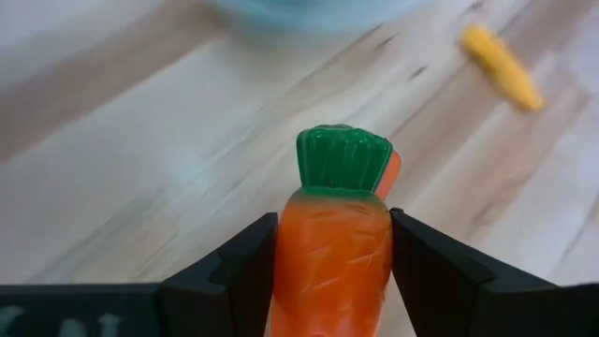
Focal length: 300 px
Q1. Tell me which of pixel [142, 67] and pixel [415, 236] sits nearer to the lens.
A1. Pixel [415, 236]

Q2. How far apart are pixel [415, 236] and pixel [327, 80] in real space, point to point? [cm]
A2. Around 10.8 cm

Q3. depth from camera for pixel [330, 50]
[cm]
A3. Around 17.0 cm

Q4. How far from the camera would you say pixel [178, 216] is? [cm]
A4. Around 13.3 cm

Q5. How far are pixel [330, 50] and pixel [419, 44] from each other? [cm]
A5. Around 6.0 cm

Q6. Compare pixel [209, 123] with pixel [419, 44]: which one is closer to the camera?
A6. Pixel [209, 123]

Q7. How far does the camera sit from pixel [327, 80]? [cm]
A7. Around 16.5 cm

